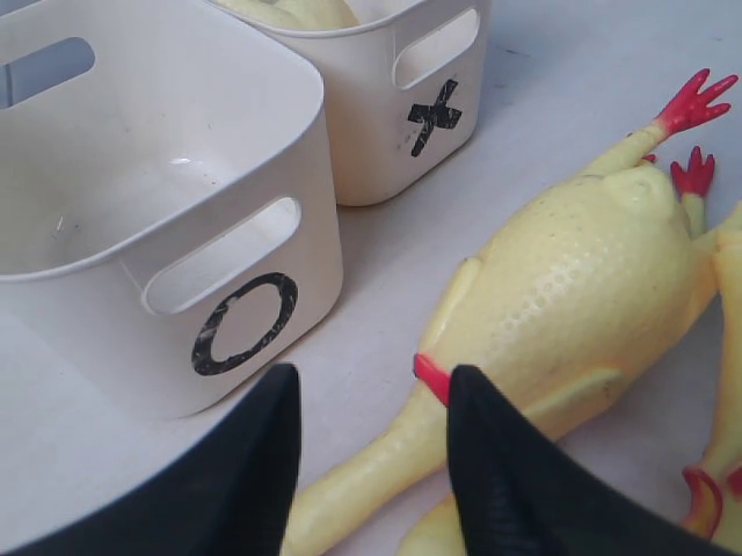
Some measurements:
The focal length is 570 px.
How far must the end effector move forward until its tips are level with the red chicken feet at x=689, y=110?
Still 204 mm.
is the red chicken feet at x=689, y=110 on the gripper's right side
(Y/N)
Y
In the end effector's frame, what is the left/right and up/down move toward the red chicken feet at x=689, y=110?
Shift 164 mm to the right and 36 mm up.
